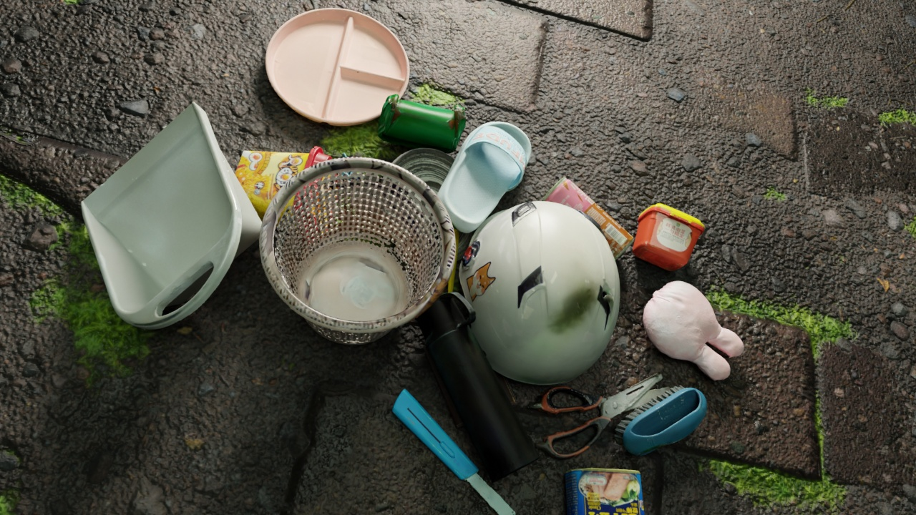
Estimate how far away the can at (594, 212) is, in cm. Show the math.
Opposite edges: (553, 185), (629, 246)
Real size across the line of sight: about 15.1 cm
Apparent size = sqrt((629 - 553)^2 + (246 - 185)^2) = 97 px
Focal length: about 660 px
Depth = focal length * real size / apparent size = 660 * 15.1 / 97 = 102.7 cm
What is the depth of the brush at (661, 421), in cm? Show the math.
Opposite edges: (625, 449), (701, 392)
Real size across the line of sight: about 13.1 cm
Apparent size = sqrt((701 - 625)^2 + (449 - 392)^2) = 95 px
Depth = focal length * real size / apparent size = 660 * 13.1 / 95 = 91.0 cm
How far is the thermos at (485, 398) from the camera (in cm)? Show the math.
Opposite edges: (435, 301), (514, 472)
Real size across the line of sight: about 24.4 cm
Apparent size = sqrt((514 - 435)^2 + (472 - 301)^2) = 188 px
Depth = focal length * real size / apparent size = 660 * 24.4 / 188 = 85.7 cm
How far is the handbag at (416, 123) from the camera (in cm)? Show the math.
Opposite edges: (379, 116), (461, 133)
Real size across the line of sight: about 12.8 cm
Apparent size = sqrt((461 - 379)^2 + (133 - 116)^2) = 84 px
Depth = focal length * real size / apparent size = 660 * 12.8 / 84 = 100.6 cm
